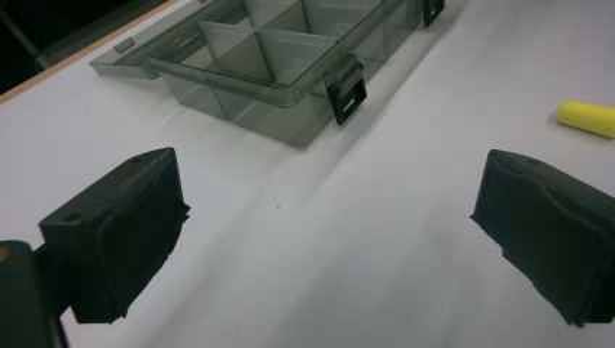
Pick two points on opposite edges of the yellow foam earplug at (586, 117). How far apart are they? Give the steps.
Actual size ≈ 1.2 cm
Opposite edges: (584, 129), (589, 103)
Size in pixels = sqrt((589 - 584)^2 + (129 - 103)^2) = 26 px
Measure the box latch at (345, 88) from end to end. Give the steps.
Actual size ≈ 3.1 cm
Opposite edges: (341, 59), (350, 115)
Size in pixels = sqrt((350 - 341)^2 + (115 - 59)^2) = 57 px
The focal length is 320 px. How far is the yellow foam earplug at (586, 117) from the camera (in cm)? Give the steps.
Depth = focal length * actual size / size in pixels = 320 * 1.2 / 26 = 14.8 cm
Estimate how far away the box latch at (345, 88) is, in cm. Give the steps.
Depth = focal length * actual size / size in pixels = 320 * 3.1 / 57 = 17.4 cm
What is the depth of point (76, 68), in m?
0.337
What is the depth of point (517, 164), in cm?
7.1
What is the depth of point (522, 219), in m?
0.069
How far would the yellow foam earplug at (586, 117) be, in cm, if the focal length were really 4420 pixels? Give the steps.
Depth = focal length * actual size / size in pixels = 4420 * 1.2 / 26 = 204.0 cm
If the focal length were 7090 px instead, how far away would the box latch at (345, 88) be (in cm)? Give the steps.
Depth = focal length * actual size / size in pixels = 7090 * 3.1 / 57 = 385.6 cm
